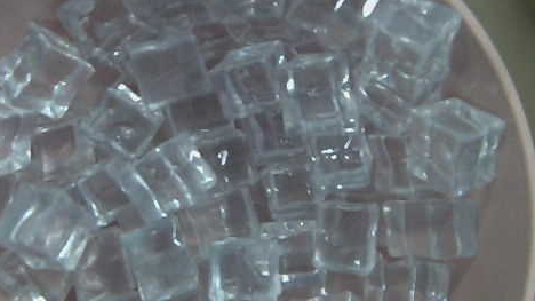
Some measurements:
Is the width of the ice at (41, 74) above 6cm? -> No.
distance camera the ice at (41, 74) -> Approximately 17.6cm.
